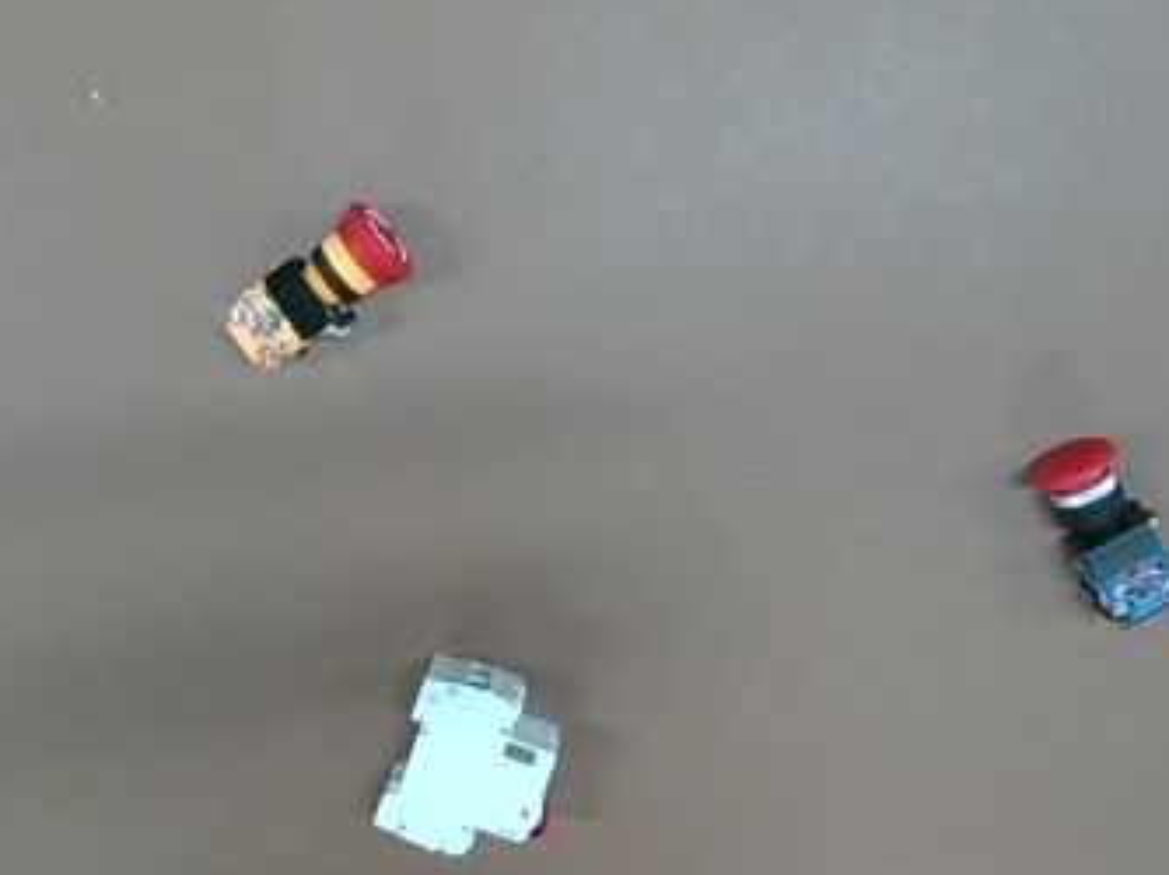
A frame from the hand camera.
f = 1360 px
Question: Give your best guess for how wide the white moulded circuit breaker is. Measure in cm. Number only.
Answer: 5.9

